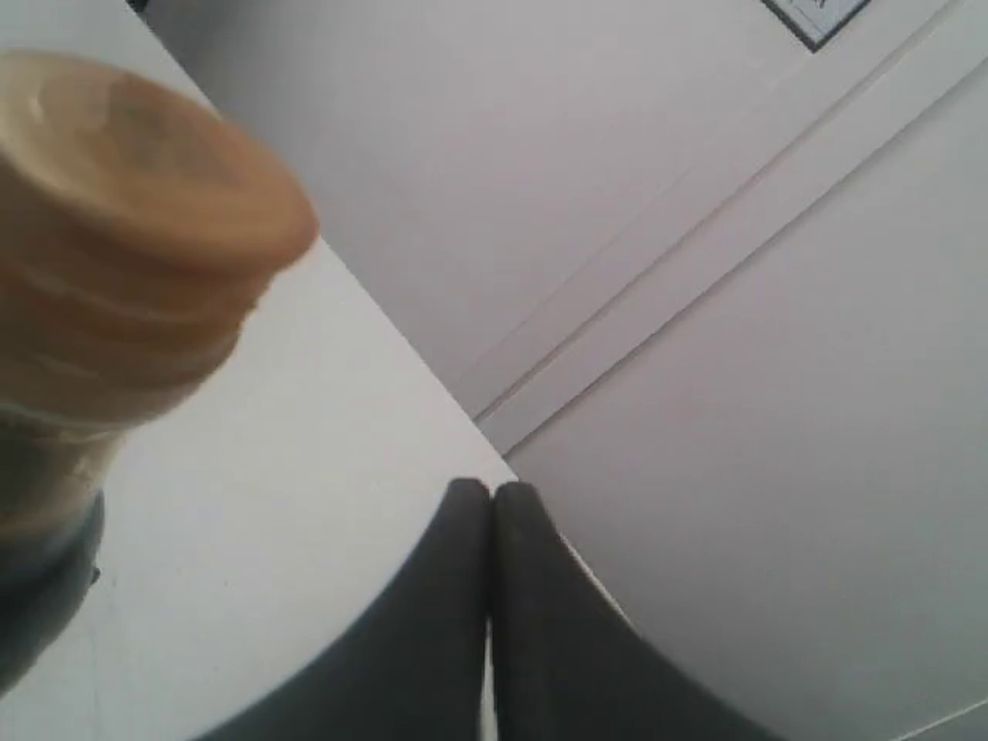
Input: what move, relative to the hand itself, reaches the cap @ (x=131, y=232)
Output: left by 3.8 cm / up by 5.4 cm / back by 2.1 cm
